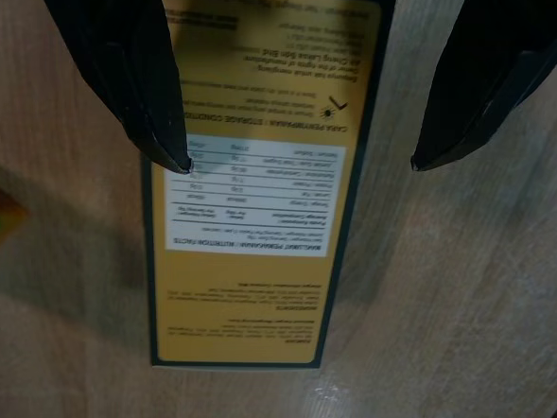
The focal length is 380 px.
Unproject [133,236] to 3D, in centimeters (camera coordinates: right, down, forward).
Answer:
(-8.7, 1.7, 22.2)

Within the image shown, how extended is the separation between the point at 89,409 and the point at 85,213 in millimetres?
164

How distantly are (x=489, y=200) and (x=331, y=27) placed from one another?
17.6cm

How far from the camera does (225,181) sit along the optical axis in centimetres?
12.6

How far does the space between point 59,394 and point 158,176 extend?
9.37 inches

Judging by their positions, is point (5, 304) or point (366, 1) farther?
point (5, 304)

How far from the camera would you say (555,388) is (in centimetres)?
31.1

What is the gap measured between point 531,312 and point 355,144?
24.1cm

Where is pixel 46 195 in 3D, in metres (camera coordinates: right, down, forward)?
(-0.132, -0.008, 0.208)

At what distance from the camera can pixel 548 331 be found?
28.4cm

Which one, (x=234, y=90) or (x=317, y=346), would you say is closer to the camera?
(x=234, y=90)

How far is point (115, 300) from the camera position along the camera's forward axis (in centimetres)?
23.9

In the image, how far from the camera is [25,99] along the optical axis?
18.8 centimetres

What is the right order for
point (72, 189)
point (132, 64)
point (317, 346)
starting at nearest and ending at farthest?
point (132, 64) → point (317, 346) → point (72, 189)

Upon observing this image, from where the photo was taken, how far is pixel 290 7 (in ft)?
0.35

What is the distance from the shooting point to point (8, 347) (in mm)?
247

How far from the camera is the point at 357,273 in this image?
248 millimetres

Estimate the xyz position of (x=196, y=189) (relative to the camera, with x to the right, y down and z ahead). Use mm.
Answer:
(-28, -7, 126)

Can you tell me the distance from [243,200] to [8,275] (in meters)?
0.19

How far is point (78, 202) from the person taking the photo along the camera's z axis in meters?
0.21

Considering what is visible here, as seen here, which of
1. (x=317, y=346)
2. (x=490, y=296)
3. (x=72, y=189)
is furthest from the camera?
(x=490, y=296)

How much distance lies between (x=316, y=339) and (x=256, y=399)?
16.3 centimetres
